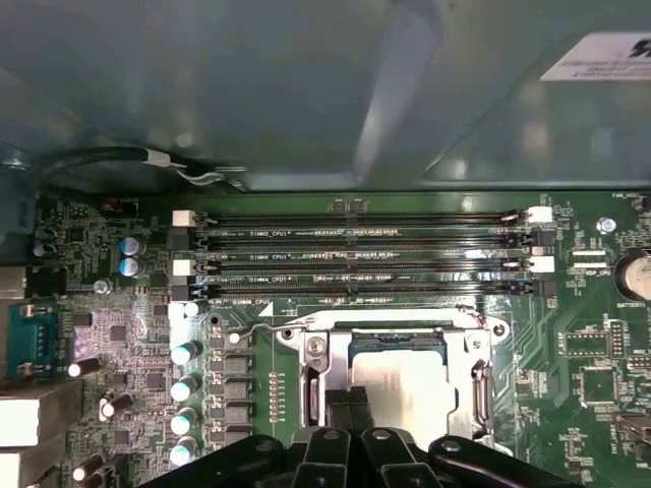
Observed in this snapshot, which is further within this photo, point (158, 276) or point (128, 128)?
point (158, 276)

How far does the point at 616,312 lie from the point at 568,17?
16.5cm

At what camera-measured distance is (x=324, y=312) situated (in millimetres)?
177

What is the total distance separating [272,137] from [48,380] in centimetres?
14.1

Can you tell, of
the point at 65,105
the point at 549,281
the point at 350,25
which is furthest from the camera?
the point at 549,281

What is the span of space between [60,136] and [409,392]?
156mm

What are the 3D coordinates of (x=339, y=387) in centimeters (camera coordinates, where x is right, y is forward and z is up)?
(0.7, 17.0, -5.9)

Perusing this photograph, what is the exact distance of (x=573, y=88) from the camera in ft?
0.285

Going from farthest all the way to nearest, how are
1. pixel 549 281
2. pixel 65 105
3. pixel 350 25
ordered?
pixel 549 281 → pixel 65 105 → pixel 350 25

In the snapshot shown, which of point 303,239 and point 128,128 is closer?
point 128,128

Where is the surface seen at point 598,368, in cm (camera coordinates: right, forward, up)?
(12.4, 18.0, -5.4)

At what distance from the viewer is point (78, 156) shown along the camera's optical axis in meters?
0.121

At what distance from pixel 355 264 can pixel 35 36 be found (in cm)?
13.4

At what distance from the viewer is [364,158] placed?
14.3 cm

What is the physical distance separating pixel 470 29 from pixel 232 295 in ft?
0.463

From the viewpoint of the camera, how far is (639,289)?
0.176 metres

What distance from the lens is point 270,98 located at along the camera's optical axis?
3.85 inches

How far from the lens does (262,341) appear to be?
178 millimetres

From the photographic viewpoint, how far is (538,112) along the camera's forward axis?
0.101 metres

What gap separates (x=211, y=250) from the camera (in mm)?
176

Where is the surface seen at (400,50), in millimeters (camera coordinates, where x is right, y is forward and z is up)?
(14, 76, 37)

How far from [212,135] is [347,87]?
0.167ft
